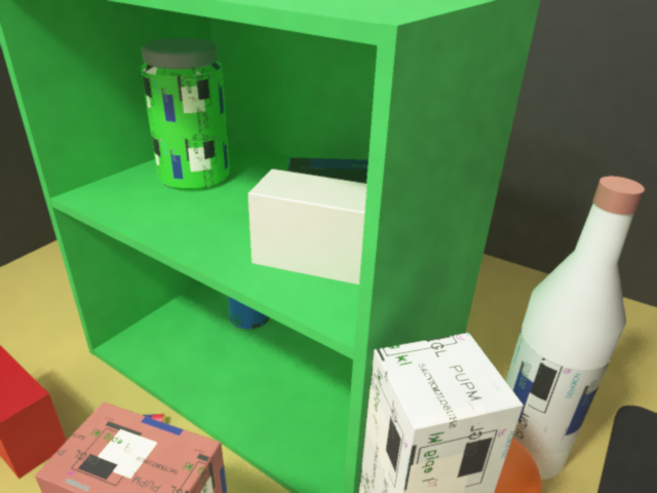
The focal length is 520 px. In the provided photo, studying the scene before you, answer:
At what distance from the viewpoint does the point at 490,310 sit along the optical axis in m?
0.736

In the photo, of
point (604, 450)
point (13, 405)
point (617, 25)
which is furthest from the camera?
point (617, 25)

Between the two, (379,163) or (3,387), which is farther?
(3,387)

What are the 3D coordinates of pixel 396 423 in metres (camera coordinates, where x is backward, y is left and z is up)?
(-0.323, -0.042, -0.110)

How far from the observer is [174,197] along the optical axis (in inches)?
20.98

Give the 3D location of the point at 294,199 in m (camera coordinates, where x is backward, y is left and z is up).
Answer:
(-0.394, 0.026, 0.035)

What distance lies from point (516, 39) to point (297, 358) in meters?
0.417

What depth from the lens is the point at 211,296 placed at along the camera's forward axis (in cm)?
72.8

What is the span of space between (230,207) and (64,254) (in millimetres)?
197

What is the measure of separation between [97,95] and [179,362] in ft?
1.017

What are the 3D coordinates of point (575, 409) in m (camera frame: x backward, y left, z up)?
(-0.461, -0.218, -0.144)

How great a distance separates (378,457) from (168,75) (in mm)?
373

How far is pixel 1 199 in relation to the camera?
2.487 ft

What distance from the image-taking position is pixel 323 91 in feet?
1.852

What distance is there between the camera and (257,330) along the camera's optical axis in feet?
2.204

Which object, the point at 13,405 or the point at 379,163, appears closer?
the point at 379,163

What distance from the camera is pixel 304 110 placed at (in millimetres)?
591

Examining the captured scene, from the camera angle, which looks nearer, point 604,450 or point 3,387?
point 3,387

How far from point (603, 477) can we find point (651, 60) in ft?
1.573

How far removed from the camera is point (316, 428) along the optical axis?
545 mm

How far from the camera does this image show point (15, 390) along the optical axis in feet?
1.605

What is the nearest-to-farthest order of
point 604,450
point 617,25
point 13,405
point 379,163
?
point 379,163 < point 13,405 < point 604,450 < point 617,25

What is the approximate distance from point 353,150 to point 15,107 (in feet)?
1.655
